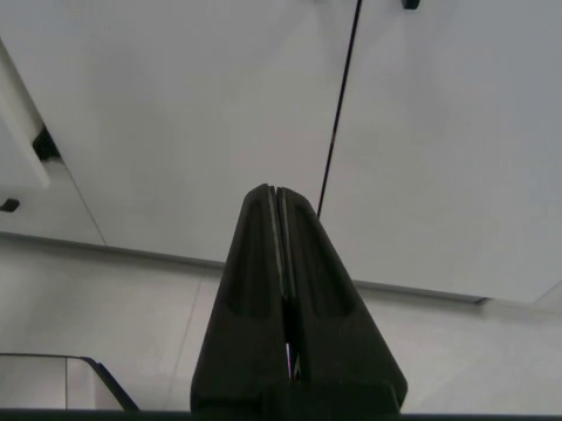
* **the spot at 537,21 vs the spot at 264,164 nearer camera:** the spot at 537,21
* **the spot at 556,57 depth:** 38.2 cm
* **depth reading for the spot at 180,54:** 39.9 cm
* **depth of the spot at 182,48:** 39.4 cm
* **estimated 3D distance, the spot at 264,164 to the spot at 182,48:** 18.8 cm
